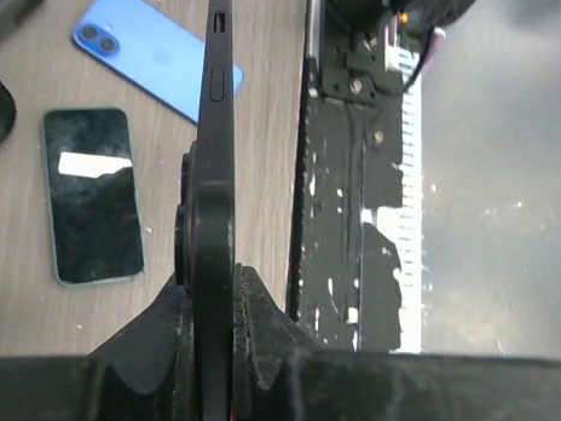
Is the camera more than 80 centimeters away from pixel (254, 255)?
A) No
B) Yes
A

